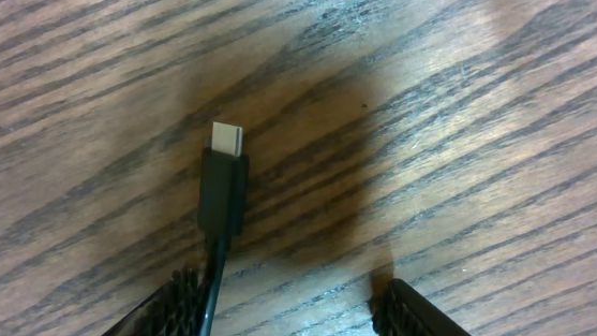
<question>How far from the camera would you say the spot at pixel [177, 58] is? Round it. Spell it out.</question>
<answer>Eight centimetres.</answer>
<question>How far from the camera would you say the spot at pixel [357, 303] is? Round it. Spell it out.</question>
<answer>Ten centimetres.</answer>
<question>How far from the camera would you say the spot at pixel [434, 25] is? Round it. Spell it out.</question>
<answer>Eight centimetres.</answer>
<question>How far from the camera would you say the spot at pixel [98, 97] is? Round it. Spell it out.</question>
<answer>Nine centimetres.</answer>
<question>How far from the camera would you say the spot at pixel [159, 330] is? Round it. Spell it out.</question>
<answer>Seven centimetres.</answer>
